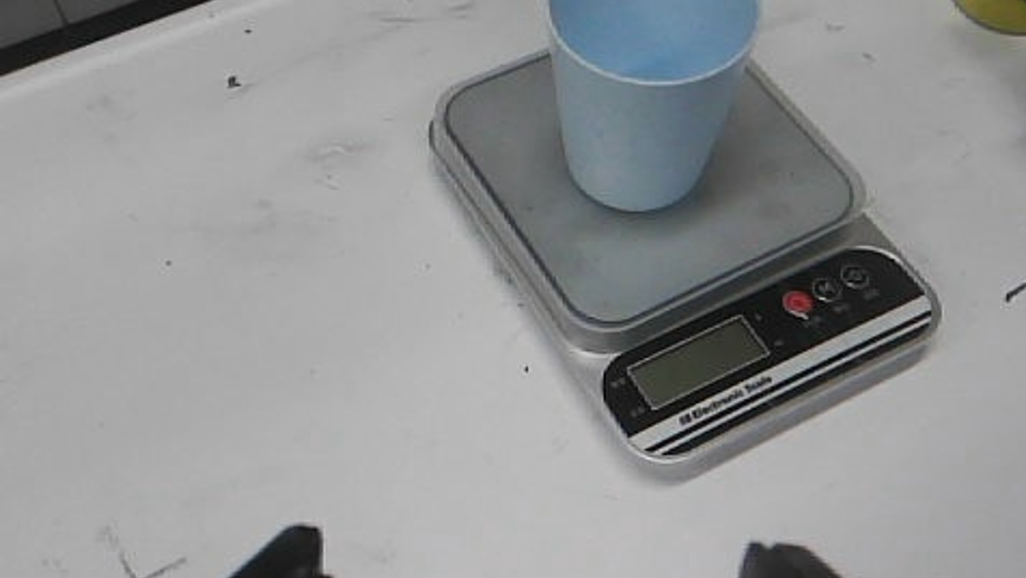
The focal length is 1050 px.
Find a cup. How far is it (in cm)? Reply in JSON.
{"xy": [649, 14], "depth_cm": 40.5}
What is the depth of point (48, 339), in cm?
43.7
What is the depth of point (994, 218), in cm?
47.8
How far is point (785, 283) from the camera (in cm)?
43.0
